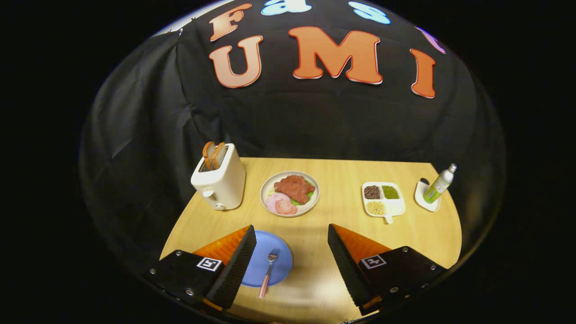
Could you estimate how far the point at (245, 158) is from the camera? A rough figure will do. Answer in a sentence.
The camera is separated from the point at (245, 158) by 72 centimetres.

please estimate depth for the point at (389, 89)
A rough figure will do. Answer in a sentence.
The z-distance from the camera to the point at (389, 89) is 42 centimetres.

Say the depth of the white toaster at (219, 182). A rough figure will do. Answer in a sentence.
From the look of it, the white toaster at (219, 182) is 37 centimetres from the camera.

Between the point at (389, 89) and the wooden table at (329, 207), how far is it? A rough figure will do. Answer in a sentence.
The 3D distance between the wooden table at (329, 207) and the point at (389, 89) comes to 58 centimetres.

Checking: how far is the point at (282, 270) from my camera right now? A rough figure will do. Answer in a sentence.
Measured from the camera, the point at (282, 270) is 27 centimetres away.

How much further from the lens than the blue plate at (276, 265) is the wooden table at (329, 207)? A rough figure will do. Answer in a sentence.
The range offset of the wooden table at (329, 207) beyond the blue plate at (276, 265) is 15 centimetres.

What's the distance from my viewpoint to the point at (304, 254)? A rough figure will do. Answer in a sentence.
The distance between the lens and the point at (304, 254) is 32 centimetres.

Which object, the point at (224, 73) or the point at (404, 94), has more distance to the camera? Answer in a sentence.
Ranking the point at (224, 73) and the point at (404, 94) by depth, the farther comes out as the point at (224, 73).

